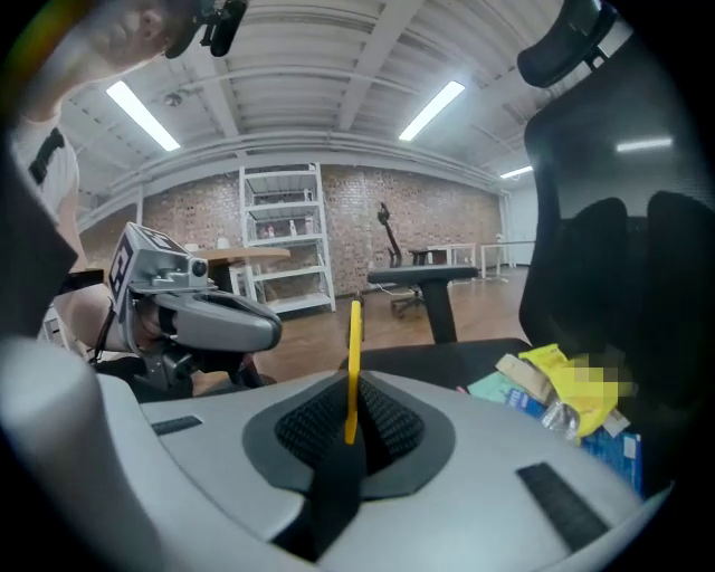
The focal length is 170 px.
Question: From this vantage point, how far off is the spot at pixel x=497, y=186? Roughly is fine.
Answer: Close to 3.2 meters.

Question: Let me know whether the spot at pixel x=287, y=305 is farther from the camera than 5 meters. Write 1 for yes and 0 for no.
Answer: 0

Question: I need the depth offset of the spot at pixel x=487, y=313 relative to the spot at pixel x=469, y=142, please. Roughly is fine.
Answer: My estimate is -1.0 meters.

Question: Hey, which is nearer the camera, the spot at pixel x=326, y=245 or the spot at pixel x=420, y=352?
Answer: I'd say the spot at pixel x=420, y=352.

